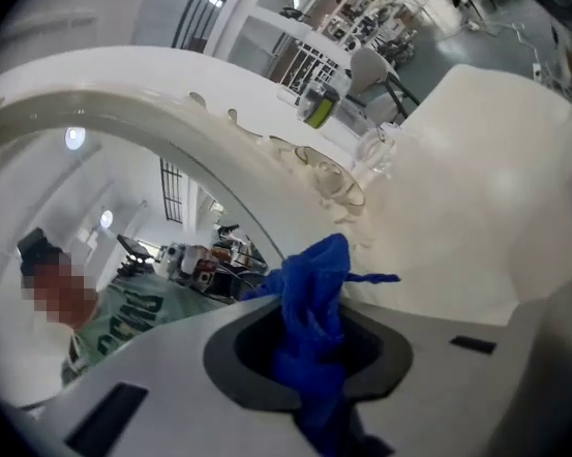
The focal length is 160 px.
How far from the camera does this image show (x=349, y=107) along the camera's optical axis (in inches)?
6.65

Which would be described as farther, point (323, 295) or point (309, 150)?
point (309, 150)

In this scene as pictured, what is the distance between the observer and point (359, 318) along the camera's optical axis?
6.9cm

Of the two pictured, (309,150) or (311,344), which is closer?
(311,344)

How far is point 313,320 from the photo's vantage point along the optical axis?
0.08 meters

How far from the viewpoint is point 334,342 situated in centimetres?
7.1

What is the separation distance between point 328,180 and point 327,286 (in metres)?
0.14

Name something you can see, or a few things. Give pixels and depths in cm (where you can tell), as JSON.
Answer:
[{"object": "cloth", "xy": [315, 305], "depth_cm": 8.5}, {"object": "glass", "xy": [127, 233]}]

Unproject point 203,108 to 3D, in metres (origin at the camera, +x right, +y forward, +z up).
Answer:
(-0.109, 0.158, 0.151)

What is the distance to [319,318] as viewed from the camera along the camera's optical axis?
0.267 feet

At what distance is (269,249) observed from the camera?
154 millimetres

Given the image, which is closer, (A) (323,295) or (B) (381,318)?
(B) (381,318)

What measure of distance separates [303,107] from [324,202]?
13.4 cm

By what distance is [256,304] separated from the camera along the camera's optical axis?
0.286 ft

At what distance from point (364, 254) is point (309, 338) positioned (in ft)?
0.44

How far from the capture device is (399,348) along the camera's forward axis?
43 mm

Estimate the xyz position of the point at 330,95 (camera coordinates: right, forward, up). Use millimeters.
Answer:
(53, 154, 168)

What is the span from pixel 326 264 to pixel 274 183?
87mm
